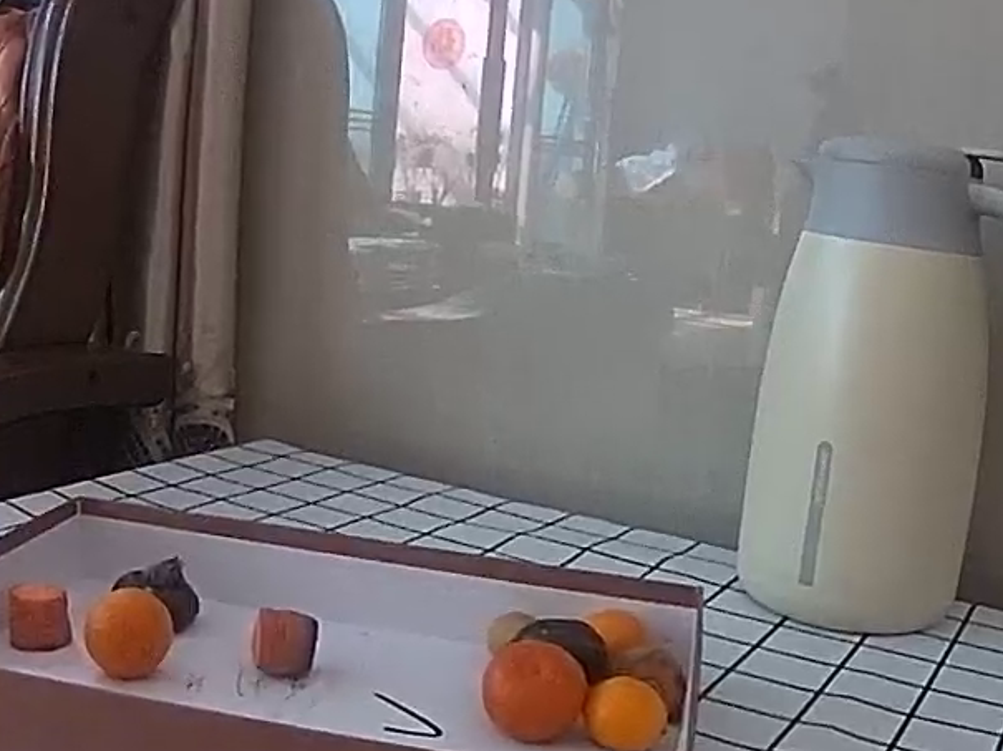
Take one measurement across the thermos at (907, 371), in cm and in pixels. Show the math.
Real size ≈ 27.4 cm
Endpoints: (870, 634), (940, 145)
Apparent size = sqrt((940 - 870)^2 + (634 - 145)^2) = 494 px
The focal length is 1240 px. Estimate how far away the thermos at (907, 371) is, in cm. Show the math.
Depth = focal length * real size / apparent size = 1240 * 27.4 / 494 = 68.8 cm
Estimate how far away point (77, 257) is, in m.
0.931
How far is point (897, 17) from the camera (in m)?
0.731
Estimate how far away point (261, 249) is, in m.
1.019
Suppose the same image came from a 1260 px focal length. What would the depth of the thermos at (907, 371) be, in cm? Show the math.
Depth = focal length * real size / apparent size = 1260 * 27.4 / 494 = 69.9 cm
